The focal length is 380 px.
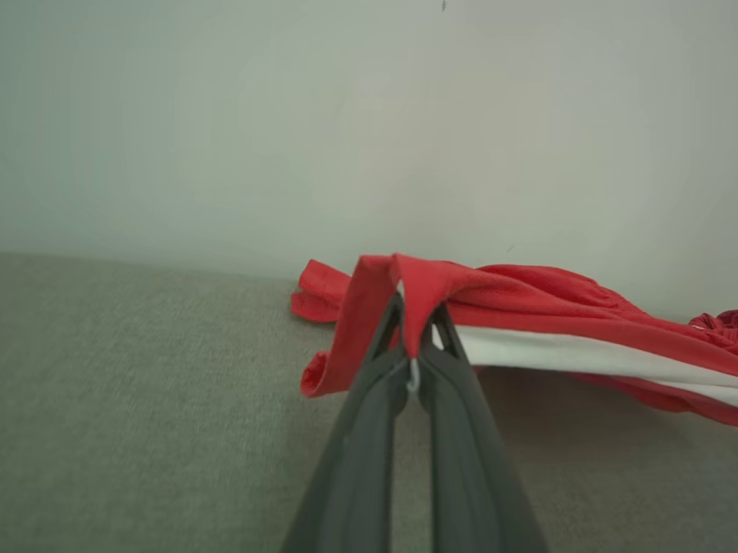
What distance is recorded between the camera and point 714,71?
38.2 cm

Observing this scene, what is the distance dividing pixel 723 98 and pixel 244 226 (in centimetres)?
58.8

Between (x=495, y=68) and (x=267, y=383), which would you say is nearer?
(x=267, y=383)

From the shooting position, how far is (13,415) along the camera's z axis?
15.8 cm

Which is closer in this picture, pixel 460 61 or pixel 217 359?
pixel 217 359

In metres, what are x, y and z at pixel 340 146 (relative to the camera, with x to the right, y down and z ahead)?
(-0.028, -0.129, 0.371)

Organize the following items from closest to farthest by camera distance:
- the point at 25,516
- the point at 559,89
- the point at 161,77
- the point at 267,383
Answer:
1. the point at 25,516
2. the point at 267,383
3. the point at 161,77
4. the point at 559,89

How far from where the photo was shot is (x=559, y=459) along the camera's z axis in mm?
187

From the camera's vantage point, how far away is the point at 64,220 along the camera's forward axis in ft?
1.22

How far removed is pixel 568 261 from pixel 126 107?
0.52 m

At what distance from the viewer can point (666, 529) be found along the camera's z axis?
0.16 m

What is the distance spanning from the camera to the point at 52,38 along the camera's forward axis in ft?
0.97

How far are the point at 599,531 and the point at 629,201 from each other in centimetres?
43.8

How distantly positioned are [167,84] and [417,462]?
35.0cm

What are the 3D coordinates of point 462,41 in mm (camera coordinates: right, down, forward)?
(87, -221, 337)

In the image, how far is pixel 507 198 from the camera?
0.43 metres

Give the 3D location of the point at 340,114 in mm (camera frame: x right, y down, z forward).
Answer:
(-27, -155, 356)

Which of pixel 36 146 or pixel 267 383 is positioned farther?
pixel 36 146

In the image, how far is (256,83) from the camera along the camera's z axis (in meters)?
0.33

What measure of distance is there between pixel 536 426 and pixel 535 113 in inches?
12.81

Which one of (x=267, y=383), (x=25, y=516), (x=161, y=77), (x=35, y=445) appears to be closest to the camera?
(x=25, y=516)

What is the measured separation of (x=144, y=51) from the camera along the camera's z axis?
0.31 m

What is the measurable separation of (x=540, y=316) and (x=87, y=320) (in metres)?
0.23
